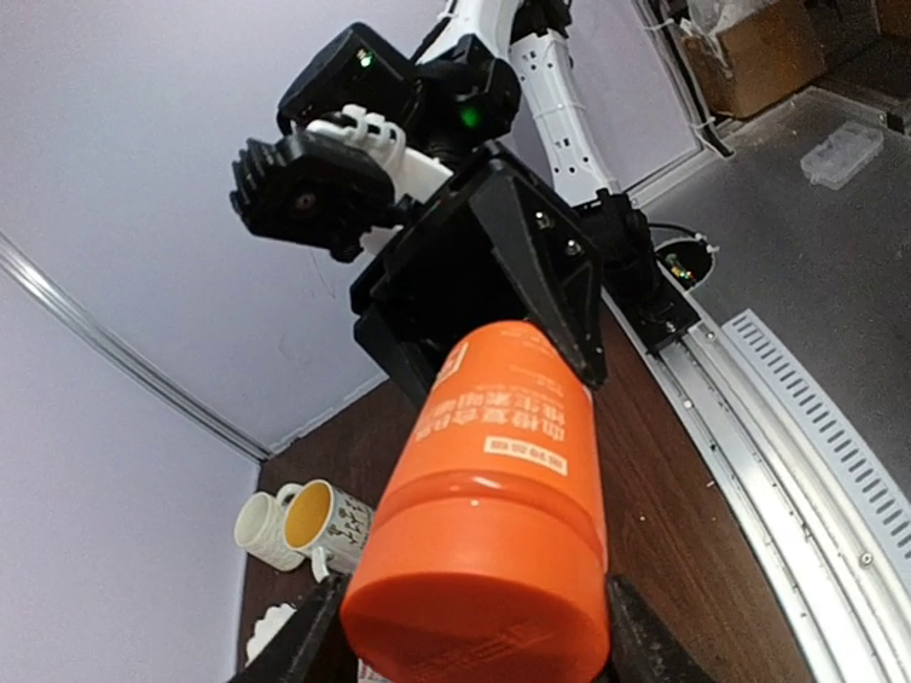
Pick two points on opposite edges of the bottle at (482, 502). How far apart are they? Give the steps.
Real size ≈ 4.5 cm
Edge pixels: (382, 502), (601, 502)
Apparent size = 601 - 382 = 219 px
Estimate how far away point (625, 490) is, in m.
0.423
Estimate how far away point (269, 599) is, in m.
0.617
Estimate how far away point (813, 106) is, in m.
0.549
